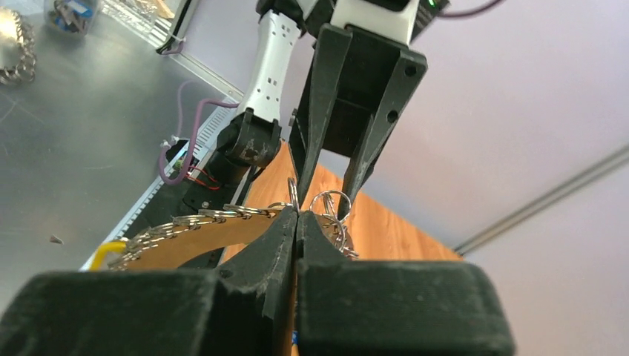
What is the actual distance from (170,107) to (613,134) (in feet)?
3.279

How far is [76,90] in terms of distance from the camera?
19.91 inches

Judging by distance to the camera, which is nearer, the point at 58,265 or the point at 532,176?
the point at 58,265

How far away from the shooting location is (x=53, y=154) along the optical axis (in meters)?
0.418

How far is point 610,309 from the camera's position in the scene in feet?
2.097

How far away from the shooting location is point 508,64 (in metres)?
0.688

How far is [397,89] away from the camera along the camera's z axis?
0.711 ft

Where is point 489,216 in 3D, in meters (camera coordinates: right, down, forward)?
(0.526, 0.121, 0.935)

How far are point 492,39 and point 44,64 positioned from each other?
829 mm

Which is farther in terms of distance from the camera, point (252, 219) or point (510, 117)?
point (510, 117)

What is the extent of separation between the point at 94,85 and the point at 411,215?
84.3 centimetres

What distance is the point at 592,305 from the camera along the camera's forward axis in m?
0.667

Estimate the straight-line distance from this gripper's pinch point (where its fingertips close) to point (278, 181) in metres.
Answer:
0.528

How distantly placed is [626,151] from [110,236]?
1079 millimetres

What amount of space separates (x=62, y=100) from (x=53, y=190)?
169 millimetres

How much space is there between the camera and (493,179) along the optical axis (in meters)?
0.860

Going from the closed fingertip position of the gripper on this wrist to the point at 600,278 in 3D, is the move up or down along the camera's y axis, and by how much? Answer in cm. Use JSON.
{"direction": "down", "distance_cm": 20.2}

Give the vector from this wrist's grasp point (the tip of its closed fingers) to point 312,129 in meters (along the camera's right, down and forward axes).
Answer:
(0.007, -0.049, 0.066)

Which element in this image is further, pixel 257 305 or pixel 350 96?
pixel 350 96

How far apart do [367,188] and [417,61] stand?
2.395 ft

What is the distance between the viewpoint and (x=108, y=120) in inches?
20.01

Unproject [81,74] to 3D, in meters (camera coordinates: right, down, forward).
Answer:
(-0.388, -0.172, 0.533)

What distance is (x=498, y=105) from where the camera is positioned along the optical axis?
2.437 ft

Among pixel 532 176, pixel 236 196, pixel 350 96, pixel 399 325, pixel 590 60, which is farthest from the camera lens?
pixel 532 176

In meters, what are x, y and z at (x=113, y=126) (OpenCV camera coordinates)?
(-0.317, -0.080, 0.507)

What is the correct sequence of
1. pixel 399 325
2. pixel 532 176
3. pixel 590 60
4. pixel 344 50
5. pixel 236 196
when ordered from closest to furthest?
pixel 399 325 → pixel 344 50 → pixel 236 196 → pixel 590 60 → pixel 532 176

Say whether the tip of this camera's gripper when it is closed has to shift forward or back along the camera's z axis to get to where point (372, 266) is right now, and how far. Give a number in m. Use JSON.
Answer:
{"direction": "back", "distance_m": 0.115}
